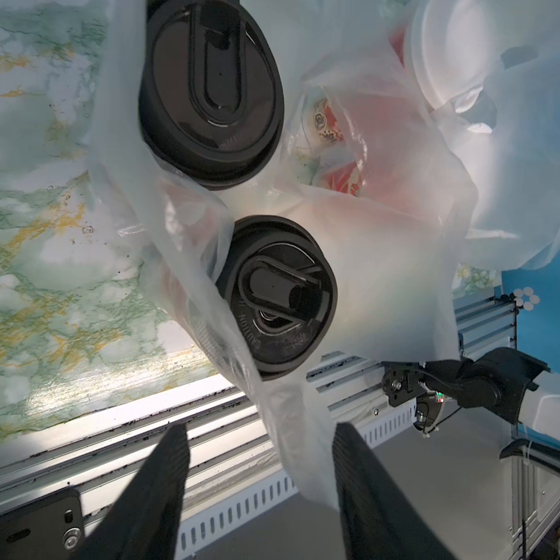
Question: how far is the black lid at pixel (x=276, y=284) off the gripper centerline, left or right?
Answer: Looks like 1.2cm right.

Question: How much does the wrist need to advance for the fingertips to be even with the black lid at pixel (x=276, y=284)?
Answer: Roughly 8.6cm.

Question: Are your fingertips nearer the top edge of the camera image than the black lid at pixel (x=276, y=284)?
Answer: No.

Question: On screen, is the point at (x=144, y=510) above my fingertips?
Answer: No.

